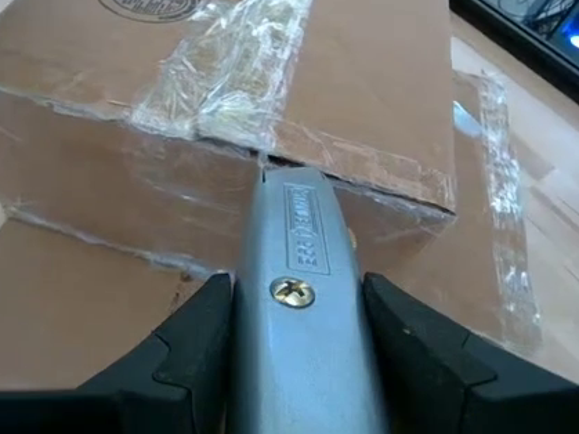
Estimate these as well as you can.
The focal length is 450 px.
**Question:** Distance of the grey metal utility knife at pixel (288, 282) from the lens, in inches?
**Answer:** 3.5 in

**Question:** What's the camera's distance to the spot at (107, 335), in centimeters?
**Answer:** 21.4 cm

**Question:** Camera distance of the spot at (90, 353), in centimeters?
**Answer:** 20.7 cm

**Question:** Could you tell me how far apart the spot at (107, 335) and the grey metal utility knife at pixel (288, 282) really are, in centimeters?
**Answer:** 16.1 cm

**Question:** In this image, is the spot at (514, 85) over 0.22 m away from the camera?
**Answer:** yes

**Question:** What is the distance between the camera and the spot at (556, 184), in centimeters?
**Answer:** 35.9 cm

